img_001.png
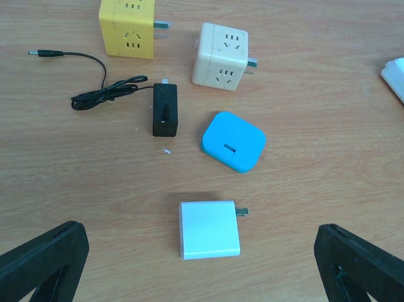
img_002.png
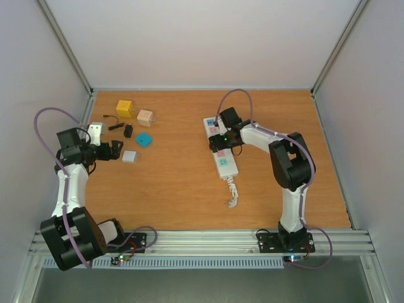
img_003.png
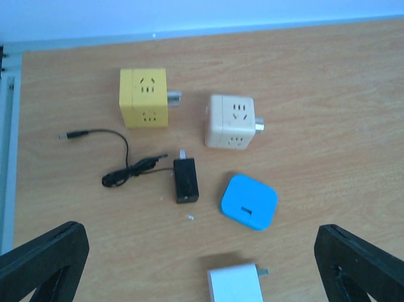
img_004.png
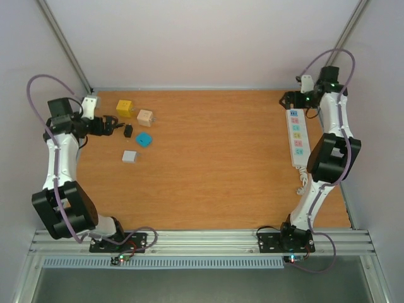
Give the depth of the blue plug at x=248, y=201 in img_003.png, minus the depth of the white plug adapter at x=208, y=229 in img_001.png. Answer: 88 mm.
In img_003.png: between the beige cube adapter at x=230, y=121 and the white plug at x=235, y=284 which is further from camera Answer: The beige cube adapter.
